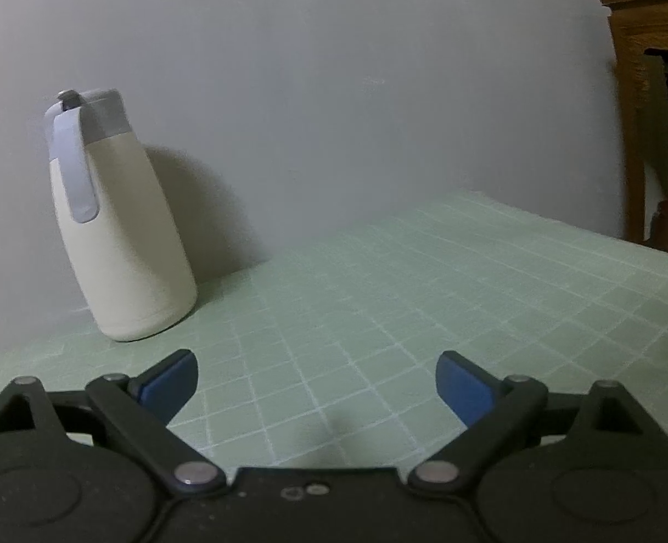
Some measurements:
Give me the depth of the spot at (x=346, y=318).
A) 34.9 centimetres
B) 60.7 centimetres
A
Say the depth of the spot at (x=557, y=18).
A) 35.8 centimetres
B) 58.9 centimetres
B
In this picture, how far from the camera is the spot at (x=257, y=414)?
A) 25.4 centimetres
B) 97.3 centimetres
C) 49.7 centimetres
A
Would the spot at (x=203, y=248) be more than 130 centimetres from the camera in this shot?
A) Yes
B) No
B
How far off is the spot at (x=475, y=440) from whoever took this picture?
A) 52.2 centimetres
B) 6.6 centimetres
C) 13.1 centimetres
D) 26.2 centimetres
B
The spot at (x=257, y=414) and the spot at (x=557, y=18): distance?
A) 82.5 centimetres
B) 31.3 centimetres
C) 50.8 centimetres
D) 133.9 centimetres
A
